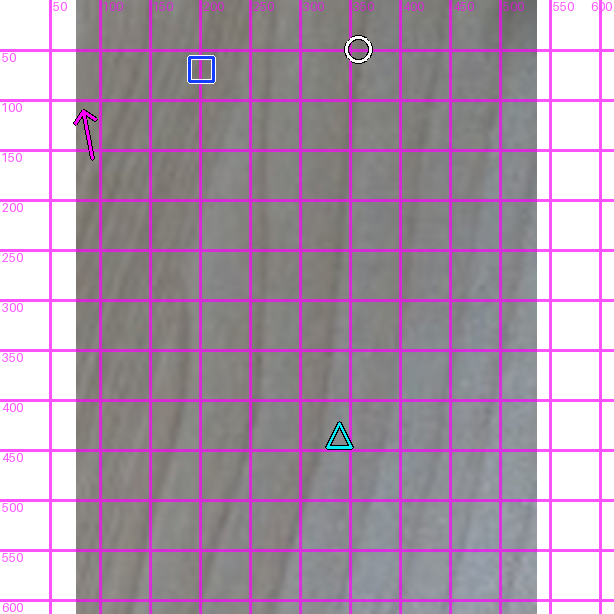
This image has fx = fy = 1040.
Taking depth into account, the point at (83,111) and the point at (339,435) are 2 inches apart.
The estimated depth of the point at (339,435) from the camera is 4 inches.
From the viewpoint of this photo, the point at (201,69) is 5 inches away.
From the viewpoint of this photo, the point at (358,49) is 5 inches away.
